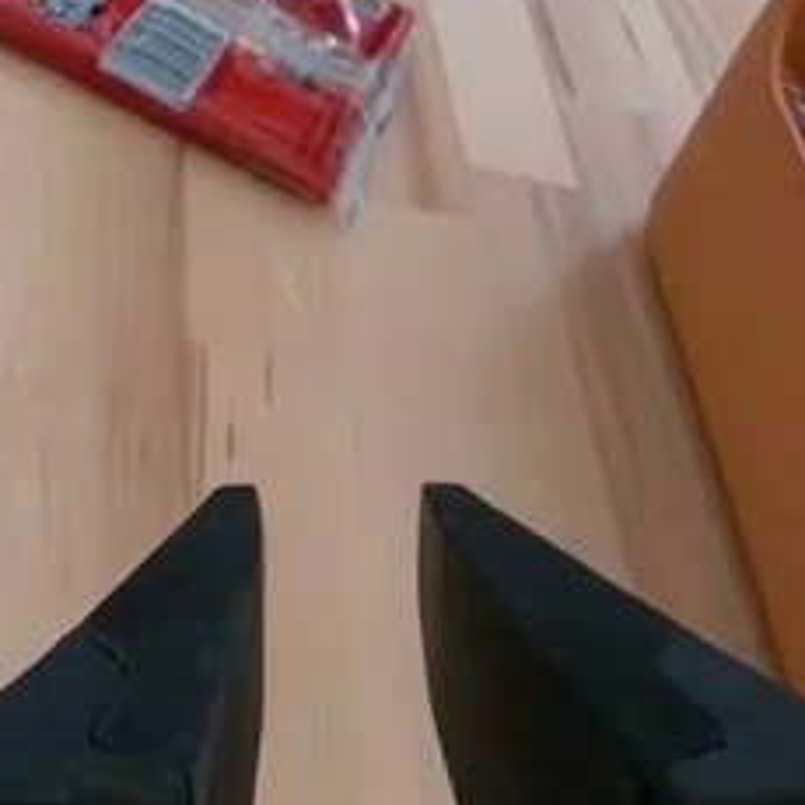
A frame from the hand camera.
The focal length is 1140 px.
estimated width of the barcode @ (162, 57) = 2.7 cm
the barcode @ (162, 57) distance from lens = 32.2 cm
